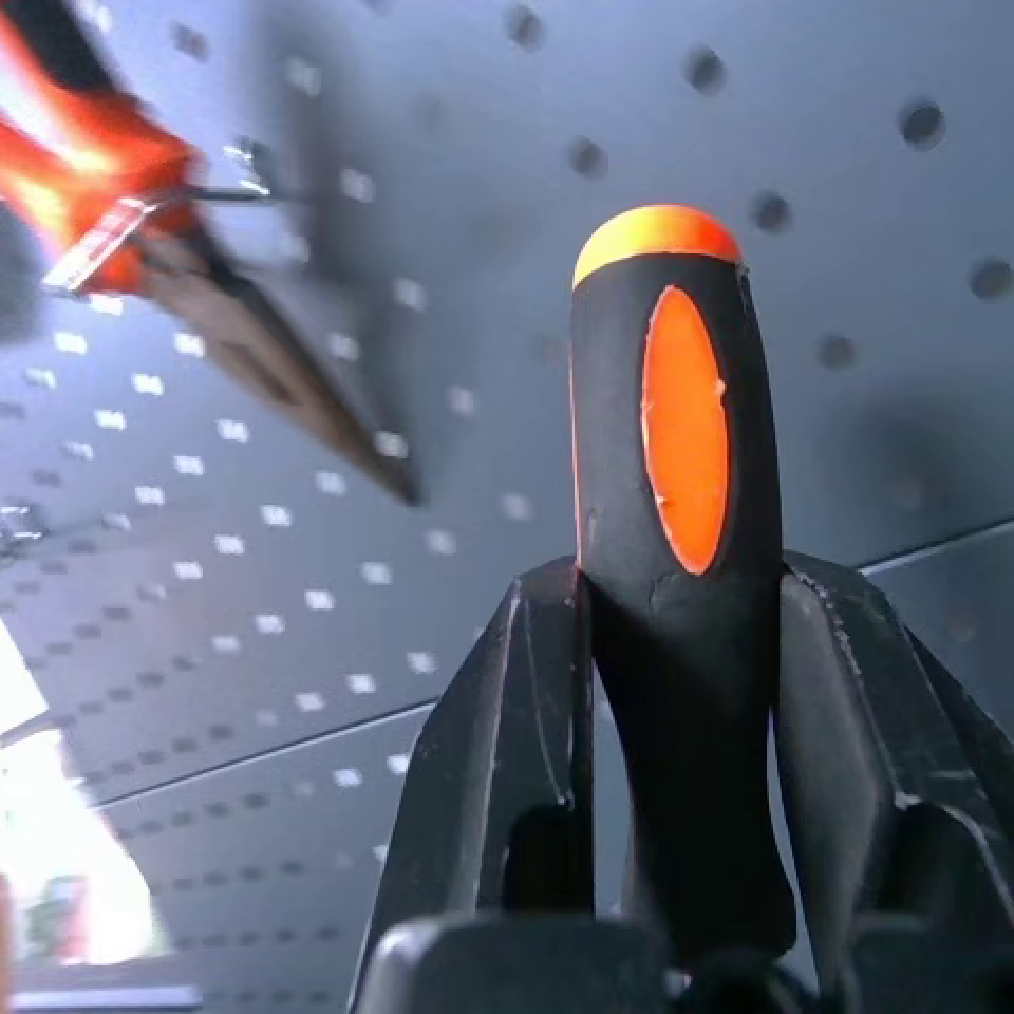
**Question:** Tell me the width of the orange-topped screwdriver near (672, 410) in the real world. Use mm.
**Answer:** 20 mm

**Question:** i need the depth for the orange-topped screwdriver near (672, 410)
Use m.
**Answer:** 0.088 m

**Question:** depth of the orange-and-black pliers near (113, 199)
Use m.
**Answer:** 0.153 m

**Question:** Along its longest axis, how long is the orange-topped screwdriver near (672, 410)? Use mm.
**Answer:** 82 mm

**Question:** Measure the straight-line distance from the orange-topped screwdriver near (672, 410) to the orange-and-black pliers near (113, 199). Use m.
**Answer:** 0.128 m

